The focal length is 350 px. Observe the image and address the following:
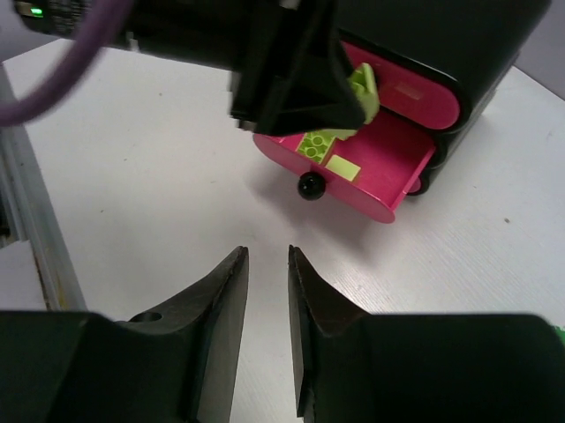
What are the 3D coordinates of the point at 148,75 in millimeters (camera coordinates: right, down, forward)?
(-226, -239, 578)

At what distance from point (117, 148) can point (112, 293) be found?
0.730ft

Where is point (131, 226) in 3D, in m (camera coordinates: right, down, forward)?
(-0.196, 0.013, 0.446)

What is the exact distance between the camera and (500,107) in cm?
50.1

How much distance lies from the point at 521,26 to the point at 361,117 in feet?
0.686

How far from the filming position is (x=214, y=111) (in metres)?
0.532

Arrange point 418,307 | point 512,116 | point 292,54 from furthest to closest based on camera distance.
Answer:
point 512,116
point 418,307
point 292,54

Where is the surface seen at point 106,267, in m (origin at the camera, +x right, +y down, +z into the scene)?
(-0.217, 0.062, 0.422)

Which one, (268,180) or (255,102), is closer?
(255,102)

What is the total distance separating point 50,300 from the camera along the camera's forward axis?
0.410 meters

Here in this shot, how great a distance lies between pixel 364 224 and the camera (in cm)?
42.9

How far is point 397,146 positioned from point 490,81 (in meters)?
0.107

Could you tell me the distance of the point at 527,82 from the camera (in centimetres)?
51.9

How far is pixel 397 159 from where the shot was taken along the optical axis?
0.379m

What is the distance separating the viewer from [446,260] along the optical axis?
1.315ft

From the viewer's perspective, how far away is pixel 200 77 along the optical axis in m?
0.569

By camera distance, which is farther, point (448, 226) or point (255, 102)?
point (448, 226)

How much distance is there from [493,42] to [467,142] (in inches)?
7.66

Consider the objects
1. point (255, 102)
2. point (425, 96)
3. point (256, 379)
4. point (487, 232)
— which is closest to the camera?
point (255, 102)

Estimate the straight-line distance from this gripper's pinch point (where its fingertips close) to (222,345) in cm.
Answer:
5.8

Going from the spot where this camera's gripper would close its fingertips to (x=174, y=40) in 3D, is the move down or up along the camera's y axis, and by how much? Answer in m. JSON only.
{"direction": "up", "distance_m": 0.106}

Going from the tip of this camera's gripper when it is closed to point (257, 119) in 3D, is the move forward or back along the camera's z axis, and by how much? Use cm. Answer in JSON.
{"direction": "forward", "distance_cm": 6.2}

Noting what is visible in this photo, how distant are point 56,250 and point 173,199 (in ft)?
0.530

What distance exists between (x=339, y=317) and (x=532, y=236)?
0.439 m

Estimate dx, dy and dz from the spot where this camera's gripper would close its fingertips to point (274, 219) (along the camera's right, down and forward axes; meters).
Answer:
(-0.005, -0.013, 0.289)

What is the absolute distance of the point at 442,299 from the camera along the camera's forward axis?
381 mm
